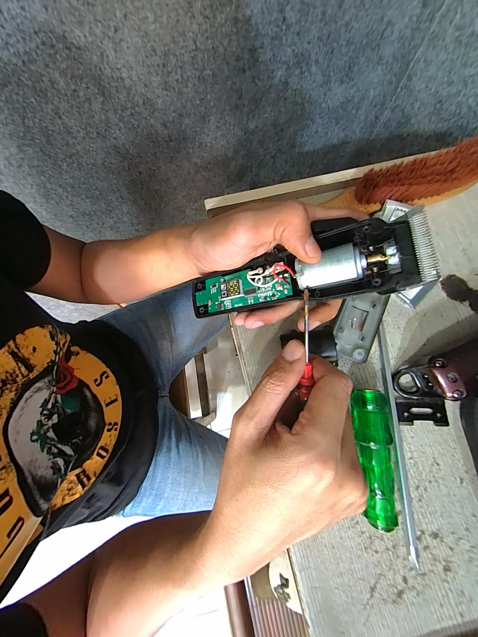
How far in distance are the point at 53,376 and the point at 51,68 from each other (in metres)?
0.367

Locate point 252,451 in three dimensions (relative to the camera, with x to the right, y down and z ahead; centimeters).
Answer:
(0.8, 8.3, 14.4)

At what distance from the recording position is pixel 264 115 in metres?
0.392

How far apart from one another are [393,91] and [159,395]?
0.678m

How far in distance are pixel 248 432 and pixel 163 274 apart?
0.182 m

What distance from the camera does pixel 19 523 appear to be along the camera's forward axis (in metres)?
0.201

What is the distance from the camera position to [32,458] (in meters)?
0.234

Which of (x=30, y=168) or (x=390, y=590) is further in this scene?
(x=30, y=168)

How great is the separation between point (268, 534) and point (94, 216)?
1.950 feet

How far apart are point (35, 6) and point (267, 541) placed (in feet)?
1.670

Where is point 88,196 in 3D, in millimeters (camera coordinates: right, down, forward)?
(-291, -236, 447)

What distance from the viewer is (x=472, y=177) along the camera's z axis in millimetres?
212

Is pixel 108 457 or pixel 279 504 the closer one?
pixel 279 504

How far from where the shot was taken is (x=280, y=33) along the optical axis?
0.988 ft

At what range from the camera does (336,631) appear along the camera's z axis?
0.158 metres

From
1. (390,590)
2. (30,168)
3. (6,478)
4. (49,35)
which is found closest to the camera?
(390,590)

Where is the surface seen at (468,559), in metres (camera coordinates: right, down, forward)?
(0.165, 0.173, 0.166)

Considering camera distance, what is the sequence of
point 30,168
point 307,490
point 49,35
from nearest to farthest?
1. point 307,490
2. point 49,35
3. point 30,168

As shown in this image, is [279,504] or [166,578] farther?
[166,578]

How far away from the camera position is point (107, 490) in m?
0.396

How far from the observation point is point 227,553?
5.68 inches

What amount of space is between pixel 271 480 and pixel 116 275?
0.280 m

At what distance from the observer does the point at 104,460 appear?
0.351m
